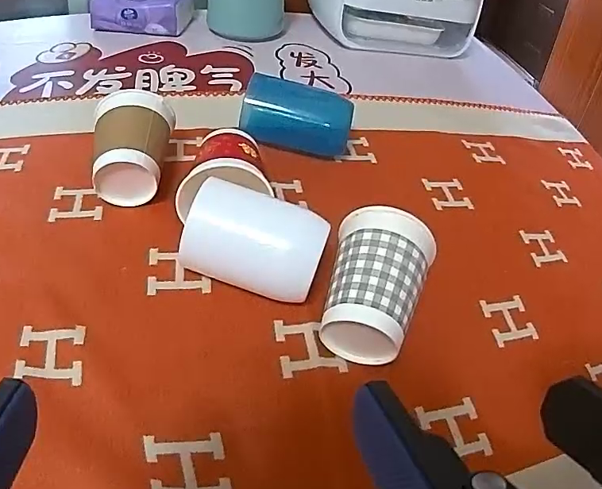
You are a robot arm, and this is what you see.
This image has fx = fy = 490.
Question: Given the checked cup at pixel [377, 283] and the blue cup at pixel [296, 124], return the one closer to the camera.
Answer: The checked cup.

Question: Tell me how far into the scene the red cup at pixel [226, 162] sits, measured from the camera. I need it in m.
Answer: About 0.345 m.

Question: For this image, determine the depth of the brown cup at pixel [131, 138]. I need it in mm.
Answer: About 363 mm.

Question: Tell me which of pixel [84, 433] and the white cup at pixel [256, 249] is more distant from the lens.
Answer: The white cup at pixel [256, 249].

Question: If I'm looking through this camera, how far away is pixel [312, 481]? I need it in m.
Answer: About 0.264 m.

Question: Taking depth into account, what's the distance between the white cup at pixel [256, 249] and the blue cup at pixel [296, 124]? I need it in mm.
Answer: About 171 mm.

